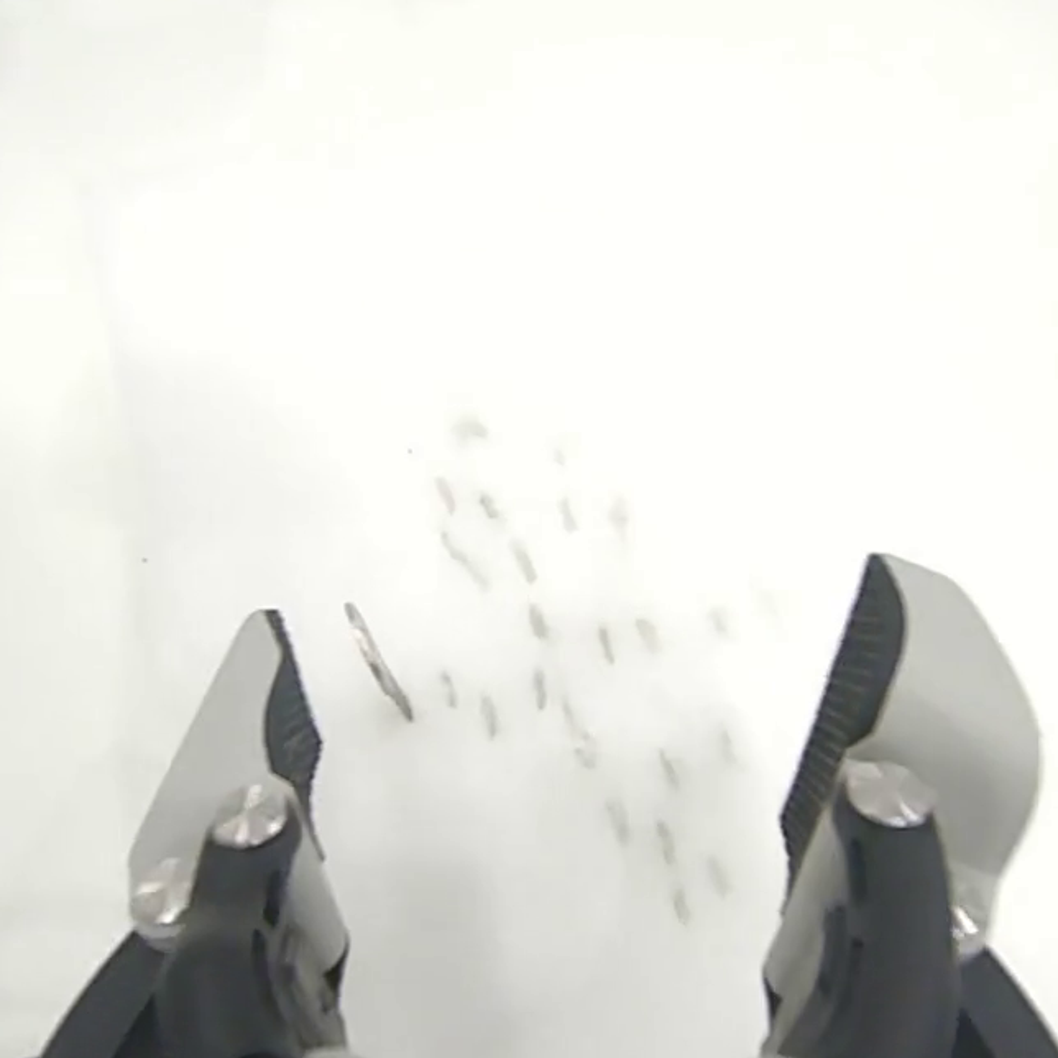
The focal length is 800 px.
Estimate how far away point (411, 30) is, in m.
0.226
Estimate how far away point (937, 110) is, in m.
0.234
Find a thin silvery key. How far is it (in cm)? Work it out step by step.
Location: (378, 661)
Endpoints: (345, 604), (408, 721)
Size in pixels = √((408 - 345)² + (721 - 604)²) = 133 px
Actual size ≈ 2.9 cm
Depth = focal length × actual size / size in pixels = 800 × 2.9 / 133 = 17.4 cm
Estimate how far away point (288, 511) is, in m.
0.175
